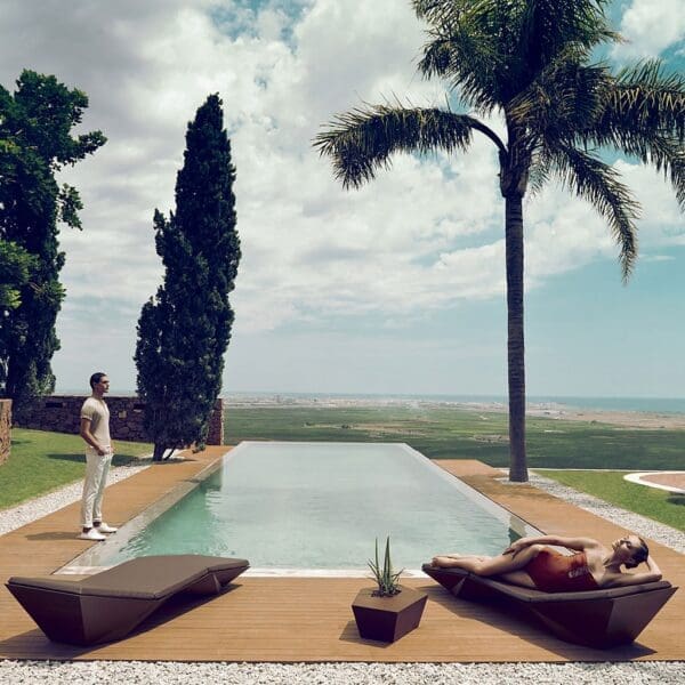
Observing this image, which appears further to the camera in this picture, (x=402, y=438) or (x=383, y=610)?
(x=402, y=438)

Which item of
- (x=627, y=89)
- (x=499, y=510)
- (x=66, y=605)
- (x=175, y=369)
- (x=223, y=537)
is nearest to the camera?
(x=66, y=605)

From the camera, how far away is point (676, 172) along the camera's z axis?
15.0 metres

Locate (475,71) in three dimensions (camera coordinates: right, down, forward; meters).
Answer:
(3.09, -6.30, 14.70)

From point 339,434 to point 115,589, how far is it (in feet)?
111

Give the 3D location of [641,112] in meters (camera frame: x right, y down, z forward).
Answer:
(6.61, -5.09, 14.00)

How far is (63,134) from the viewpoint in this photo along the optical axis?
21.0 metres

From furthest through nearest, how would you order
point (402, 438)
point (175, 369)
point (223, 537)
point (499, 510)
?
point (402, 438), point (175, 369), point (499, 510), point (223, 537)

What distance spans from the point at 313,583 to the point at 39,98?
20.0 m

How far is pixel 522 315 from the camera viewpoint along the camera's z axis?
15.9 m

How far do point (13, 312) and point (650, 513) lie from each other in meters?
19.3

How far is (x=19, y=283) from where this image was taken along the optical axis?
19.6 metres

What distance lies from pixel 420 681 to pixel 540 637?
1355 millimetres

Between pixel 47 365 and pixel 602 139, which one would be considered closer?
pixel 602 139

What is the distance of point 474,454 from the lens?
24984mm

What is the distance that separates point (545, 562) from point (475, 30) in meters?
13.0

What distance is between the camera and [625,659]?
4.96 meters

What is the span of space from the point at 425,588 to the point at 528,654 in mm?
1844

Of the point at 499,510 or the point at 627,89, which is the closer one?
the point at 499,510

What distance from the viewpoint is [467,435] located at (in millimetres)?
38531

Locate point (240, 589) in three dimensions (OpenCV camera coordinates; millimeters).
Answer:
(-1066, 2579, 6598)

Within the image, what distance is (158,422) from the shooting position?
1848 cm

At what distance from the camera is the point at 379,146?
1569cm
